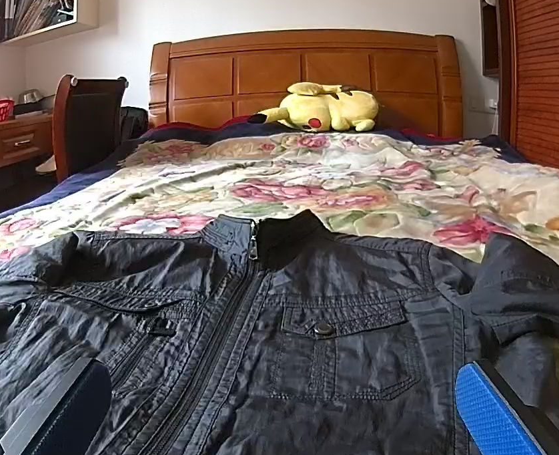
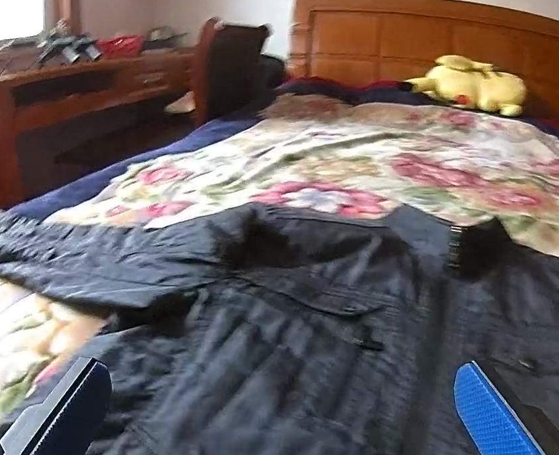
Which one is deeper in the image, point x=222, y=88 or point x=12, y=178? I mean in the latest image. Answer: point x=222, y=88
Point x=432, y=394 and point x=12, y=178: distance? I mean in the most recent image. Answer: 123 cm
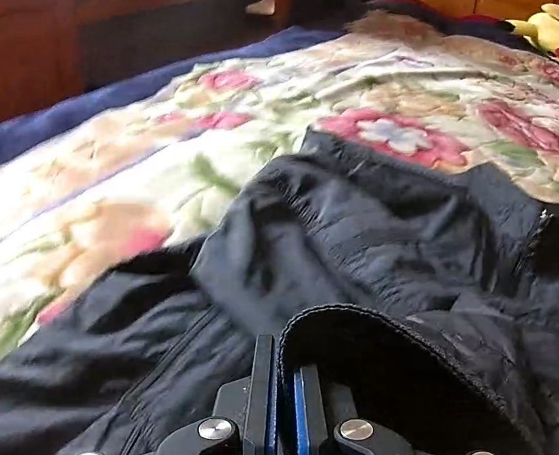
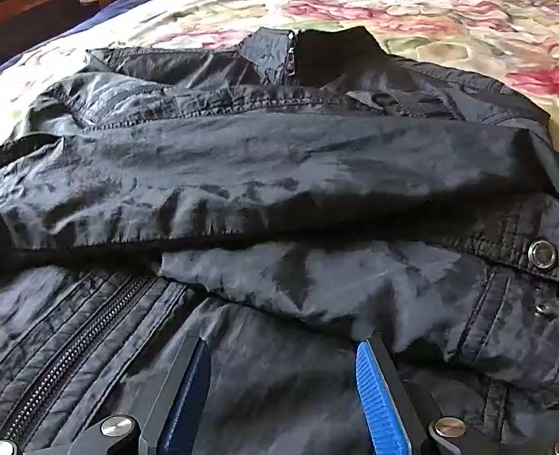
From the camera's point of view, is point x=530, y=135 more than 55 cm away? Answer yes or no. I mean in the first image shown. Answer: yes
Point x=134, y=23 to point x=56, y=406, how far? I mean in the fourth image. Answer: 90 cm
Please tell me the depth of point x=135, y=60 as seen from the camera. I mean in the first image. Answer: 196 cm
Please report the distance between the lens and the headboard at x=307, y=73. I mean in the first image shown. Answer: 185 cm
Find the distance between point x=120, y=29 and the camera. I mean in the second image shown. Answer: 179 cm
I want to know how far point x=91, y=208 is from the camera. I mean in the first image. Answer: 76 cm
